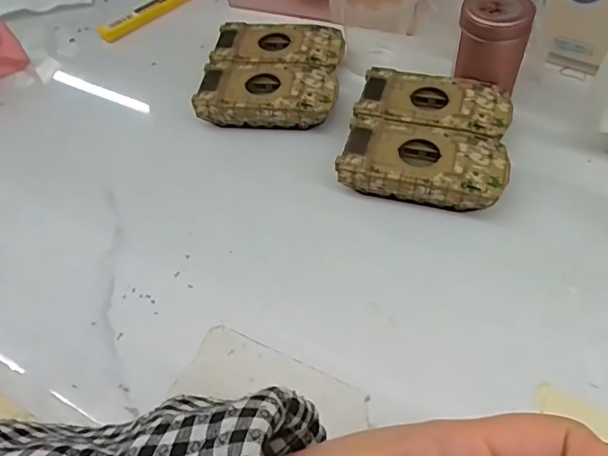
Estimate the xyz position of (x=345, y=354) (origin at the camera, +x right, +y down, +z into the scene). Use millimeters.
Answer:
(21, 64, 262)

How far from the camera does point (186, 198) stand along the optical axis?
33.2 centimetres

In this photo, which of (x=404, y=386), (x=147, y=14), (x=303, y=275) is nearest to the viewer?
(x=404, y=386)

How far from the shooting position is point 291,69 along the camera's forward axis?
36.9 cm

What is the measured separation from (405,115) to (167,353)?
20.3cm

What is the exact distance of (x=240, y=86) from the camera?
362mm

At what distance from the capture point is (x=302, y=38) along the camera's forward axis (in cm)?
39.2

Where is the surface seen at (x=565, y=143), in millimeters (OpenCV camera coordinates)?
(171, -56, 338)

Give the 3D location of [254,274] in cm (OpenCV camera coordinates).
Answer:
(-2.8, 2.7, 29.4)

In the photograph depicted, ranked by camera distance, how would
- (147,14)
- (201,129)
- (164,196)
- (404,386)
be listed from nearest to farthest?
(404,386) → (164,196) → (201,129) → (147,14)

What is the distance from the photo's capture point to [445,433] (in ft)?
0.528

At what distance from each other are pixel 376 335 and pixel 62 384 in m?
0.162

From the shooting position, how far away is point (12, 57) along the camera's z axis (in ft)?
1.373

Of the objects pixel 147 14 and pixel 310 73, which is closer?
pixel 310 73

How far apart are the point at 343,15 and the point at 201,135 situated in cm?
16.0

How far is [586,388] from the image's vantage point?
24.3 centimetres

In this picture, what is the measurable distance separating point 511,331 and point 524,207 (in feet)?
0.275

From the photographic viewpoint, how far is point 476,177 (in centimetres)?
29.8

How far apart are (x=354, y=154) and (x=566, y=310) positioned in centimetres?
14.4

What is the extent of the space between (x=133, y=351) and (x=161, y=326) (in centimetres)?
1.9

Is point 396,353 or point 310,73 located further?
point 310,73

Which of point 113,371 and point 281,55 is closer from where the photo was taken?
point 113,371

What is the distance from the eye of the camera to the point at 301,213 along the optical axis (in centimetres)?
32.0
